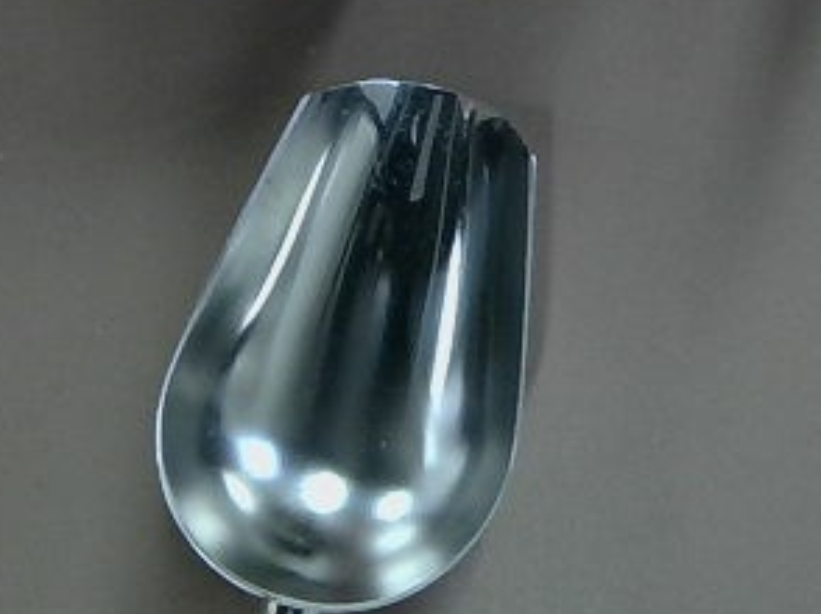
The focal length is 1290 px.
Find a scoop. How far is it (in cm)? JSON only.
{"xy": [358, 380], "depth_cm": 36.4}
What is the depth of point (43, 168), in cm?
39.4
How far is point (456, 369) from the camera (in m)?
0.37
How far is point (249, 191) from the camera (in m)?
0.39
